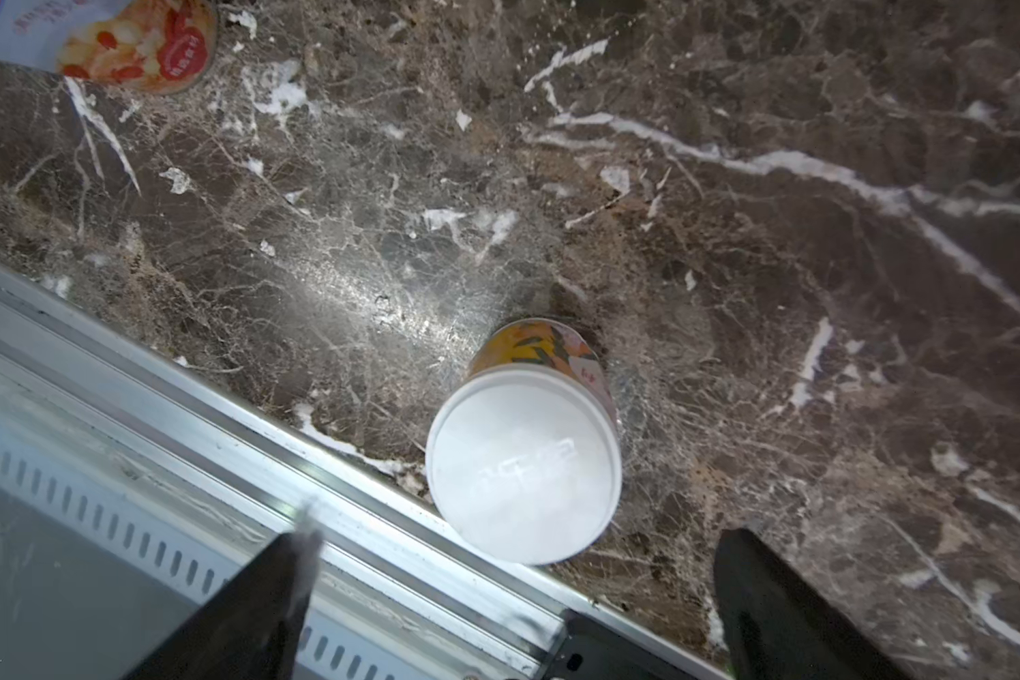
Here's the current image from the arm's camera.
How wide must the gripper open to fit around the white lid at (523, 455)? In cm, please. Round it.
6 cm.
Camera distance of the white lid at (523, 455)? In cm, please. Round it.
15 cm.
